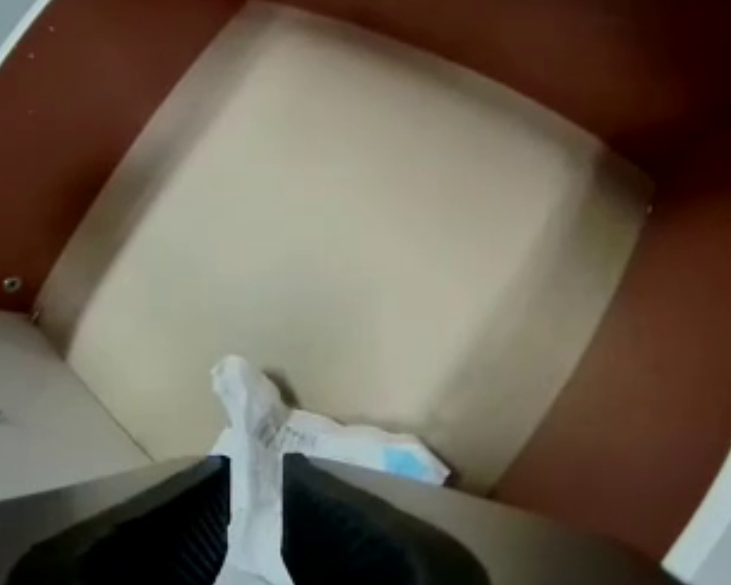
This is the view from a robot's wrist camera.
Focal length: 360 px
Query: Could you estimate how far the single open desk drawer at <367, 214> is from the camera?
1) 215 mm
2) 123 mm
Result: 1
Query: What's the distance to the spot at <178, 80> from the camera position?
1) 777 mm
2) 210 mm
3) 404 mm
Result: 2
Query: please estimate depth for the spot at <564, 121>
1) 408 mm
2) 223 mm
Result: 2
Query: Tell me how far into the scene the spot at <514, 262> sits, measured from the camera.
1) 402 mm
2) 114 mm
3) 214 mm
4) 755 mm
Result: 3
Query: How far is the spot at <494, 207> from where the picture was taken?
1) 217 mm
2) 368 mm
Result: 1
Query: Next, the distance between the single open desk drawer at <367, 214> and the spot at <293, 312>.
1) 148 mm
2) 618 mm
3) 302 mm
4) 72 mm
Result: 4
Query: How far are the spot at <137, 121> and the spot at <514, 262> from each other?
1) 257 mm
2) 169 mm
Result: 1
